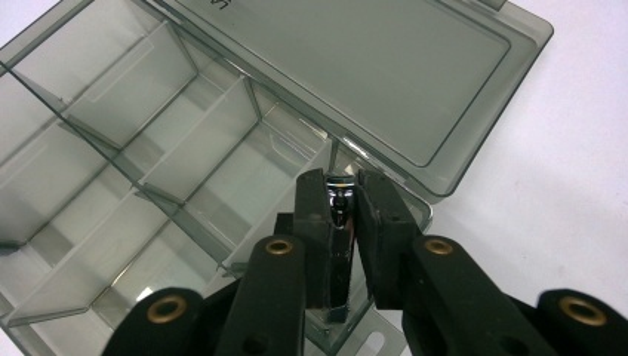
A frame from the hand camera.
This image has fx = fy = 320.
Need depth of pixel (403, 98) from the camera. I'd say 6.7 in.
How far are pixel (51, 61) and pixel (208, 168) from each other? Approximately 3.8 in.
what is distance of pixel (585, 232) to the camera Maybe 6.2 in.
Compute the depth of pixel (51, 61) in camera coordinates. Maybe 6.3 in.
